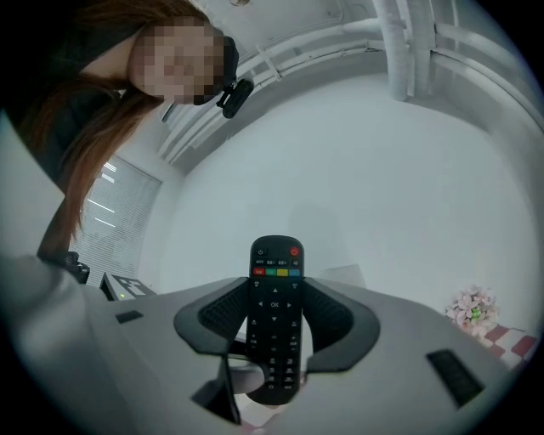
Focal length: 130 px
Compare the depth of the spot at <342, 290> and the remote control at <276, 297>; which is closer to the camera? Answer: The spot at <342, 290>.
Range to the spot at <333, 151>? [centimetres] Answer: 59.8 cm.
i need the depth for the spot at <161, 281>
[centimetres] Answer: 107.6 cm.
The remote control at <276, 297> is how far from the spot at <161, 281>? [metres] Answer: 1.730 m.
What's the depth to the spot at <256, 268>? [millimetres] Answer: 109 mm.
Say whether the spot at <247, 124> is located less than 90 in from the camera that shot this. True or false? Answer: True.
